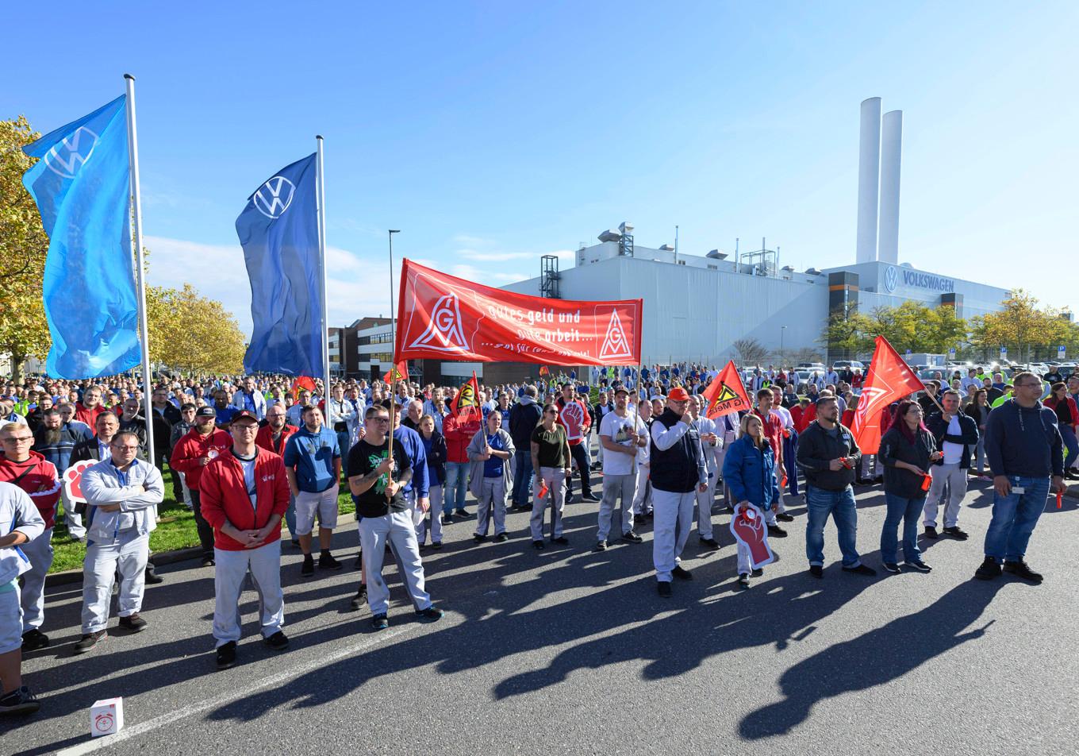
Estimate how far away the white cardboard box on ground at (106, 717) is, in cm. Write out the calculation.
Edge pixels: (106, 698), (106, 735)
Real size ≈ 23.9 cm
Apparent size = 735 − 698 = 37 px
Focal length ≈ 530 px
Depth = focal length × real size ÷ apparent size = 530 × 23.9 ÷ 37 = 342.4 cm
